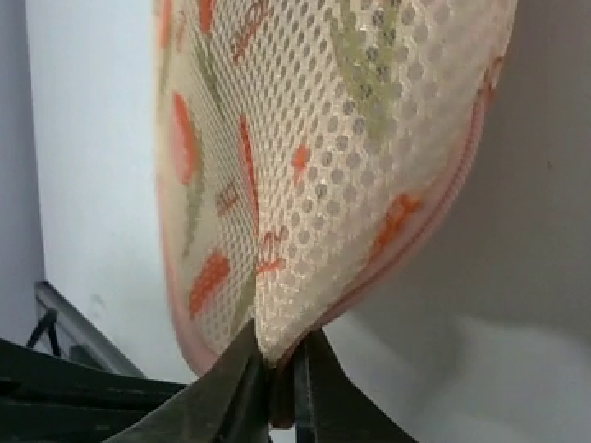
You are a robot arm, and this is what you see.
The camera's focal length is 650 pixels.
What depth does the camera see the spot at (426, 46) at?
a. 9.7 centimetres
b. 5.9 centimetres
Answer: a.
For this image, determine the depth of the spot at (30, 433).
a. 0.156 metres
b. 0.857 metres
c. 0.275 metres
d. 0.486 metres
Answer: a.
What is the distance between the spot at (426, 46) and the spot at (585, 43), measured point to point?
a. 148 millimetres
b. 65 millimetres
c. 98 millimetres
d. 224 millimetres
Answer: b.
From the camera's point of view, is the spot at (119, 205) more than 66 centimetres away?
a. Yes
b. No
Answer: b.
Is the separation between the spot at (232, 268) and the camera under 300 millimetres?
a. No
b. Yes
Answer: b.
